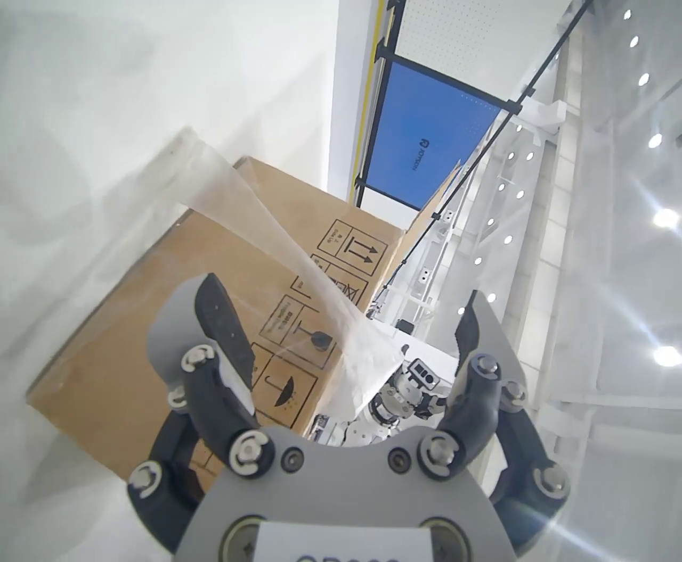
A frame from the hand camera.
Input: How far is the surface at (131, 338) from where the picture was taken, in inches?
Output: 6.1 inches
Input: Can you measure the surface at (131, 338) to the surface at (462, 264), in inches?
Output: 285.4 inches
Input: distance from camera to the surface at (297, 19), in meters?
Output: 0.199 meters
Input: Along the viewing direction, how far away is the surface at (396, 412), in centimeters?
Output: 46.4 centimeters
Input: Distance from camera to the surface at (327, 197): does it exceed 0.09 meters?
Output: yes
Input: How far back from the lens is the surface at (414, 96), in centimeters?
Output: 210.3 centimeters
